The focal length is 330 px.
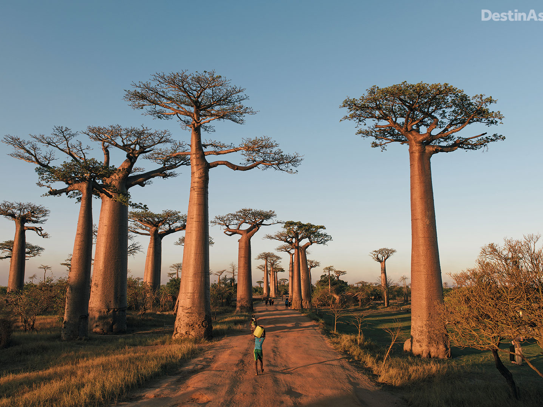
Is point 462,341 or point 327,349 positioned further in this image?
point 327,349

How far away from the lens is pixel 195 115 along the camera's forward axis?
47.9 ft

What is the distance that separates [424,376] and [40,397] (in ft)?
26.9

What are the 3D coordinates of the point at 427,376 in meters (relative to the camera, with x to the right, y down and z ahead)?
(3.85, 4.29, 8.16)

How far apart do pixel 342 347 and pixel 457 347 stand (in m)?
6.24

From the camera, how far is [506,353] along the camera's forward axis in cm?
1321

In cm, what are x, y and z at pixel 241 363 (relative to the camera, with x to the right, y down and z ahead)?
(-82, 438, 898)

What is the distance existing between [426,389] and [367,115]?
33.9 ft

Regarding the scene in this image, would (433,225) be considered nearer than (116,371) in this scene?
No

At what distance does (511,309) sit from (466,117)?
9078 millimetres

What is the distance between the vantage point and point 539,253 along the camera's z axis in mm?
6240

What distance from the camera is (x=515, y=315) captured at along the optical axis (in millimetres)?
6269

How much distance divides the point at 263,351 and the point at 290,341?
6.56 ft

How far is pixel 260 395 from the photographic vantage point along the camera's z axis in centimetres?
653

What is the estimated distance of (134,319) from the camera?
18709 millimetres

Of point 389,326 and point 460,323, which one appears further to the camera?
point 389,326

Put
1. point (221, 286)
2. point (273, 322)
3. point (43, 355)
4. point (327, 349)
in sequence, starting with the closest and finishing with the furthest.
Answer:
1. point (43, 355)
2. point (327, 349)
3. point (273, 322)
4. point (221, 286)

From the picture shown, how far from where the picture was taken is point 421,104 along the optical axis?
42.5 feet

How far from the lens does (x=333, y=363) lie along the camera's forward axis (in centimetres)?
951

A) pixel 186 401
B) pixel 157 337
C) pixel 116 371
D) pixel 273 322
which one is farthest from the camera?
pixel 273 322

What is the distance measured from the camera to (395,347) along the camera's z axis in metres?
13.5

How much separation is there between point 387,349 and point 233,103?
1194 cm

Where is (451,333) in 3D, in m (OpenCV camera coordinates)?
(4.36, 3.15, 7.97)
